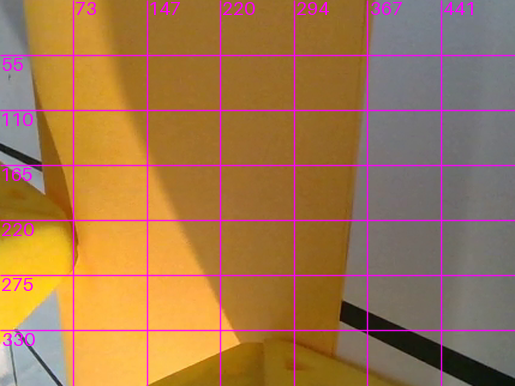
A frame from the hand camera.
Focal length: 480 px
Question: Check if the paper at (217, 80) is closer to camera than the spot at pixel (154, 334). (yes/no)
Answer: yes

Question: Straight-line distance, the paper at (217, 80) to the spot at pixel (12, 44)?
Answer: 12.1 centimeters or so.

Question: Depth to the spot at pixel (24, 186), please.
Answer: Roughly 11.8 centimeters from the viewpoint.

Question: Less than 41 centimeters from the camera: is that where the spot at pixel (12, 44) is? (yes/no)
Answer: yes

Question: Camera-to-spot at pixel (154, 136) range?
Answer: Maybe 10.9 centimeters.

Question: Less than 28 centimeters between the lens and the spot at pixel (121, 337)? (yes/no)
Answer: yes

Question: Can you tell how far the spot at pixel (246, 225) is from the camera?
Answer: 9.2 centimeters or so.

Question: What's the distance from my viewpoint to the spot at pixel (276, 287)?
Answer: The camera is 8.9 centimeters from the spot at pixel (276, 287).

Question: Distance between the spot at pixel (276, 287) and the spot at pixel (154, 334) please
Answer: My estimate is 5.3 centimeters.

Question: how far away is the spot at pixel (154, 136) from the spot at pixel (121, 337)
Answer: The distance is about 6.7 centimeters.

